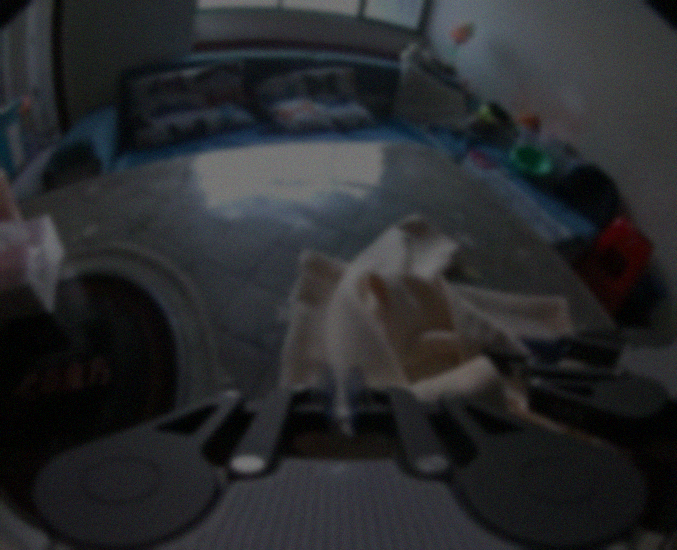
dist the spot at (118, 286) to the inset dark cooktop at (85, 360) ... 77 mm
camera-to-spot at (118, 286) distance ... 232 mm
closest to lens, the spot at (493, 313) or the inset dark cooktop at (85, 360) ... The inset dark cooktop at (85, 360)
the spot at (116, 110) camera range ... 1001 mm
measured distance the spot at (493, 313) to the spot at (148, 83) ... 1685 mm
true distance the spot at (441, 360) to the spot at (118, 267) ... 295 mm
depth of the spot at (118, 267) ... 244 mm
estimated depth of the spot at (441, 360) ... 219 mm
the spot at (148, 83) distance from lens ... 1034 mm
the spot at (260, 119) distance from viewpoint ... 1389 mm
